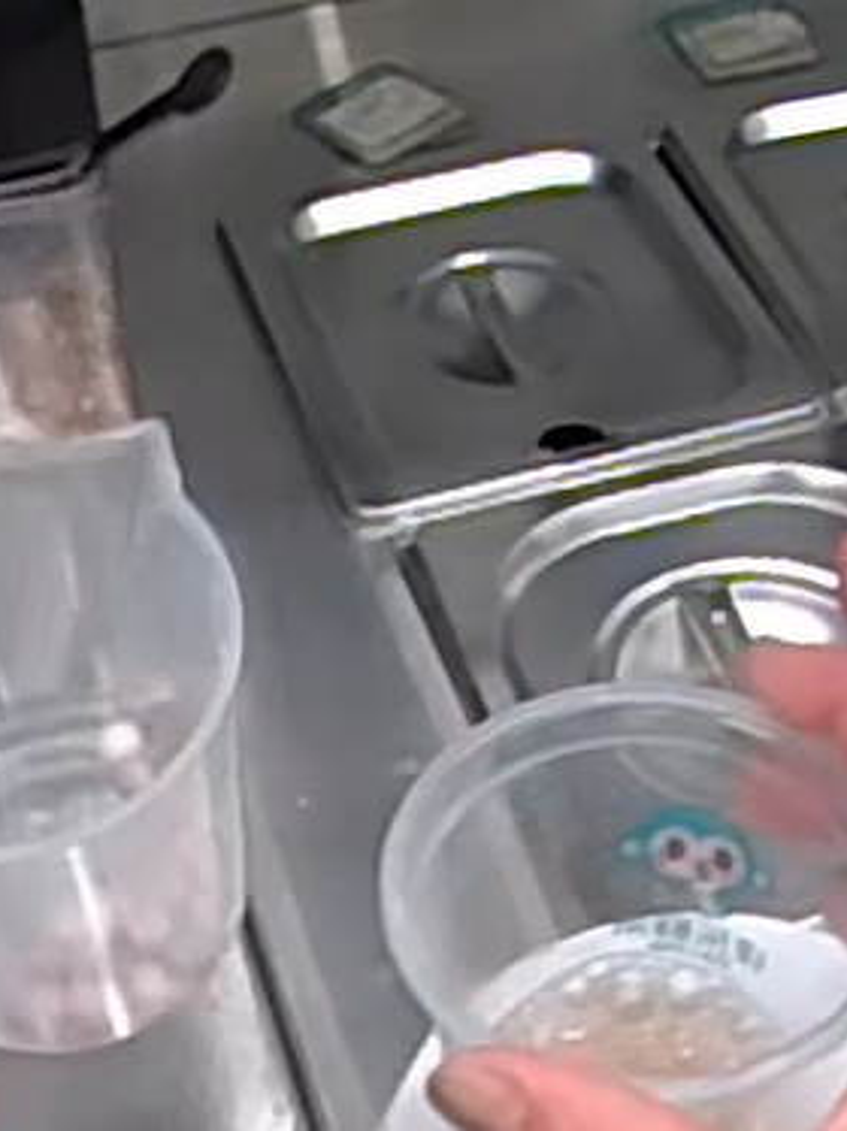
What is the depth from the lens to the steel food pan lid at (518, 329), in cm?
69.9
